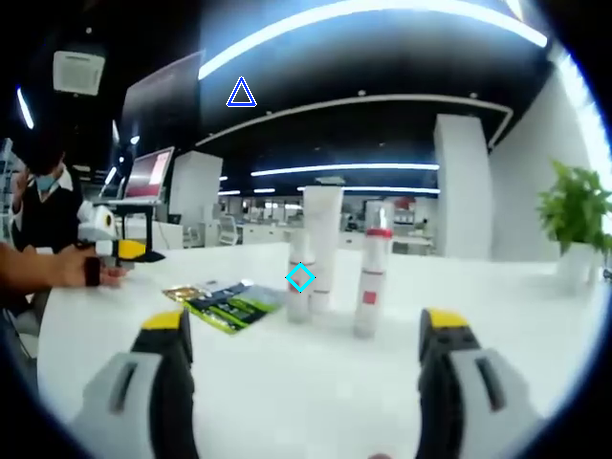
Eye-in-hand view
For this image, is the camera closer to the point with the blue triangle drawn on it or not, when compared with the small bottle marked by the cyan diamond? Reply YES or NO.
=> NO
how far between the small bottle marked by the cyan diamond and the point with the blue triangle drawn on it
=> 315 cm
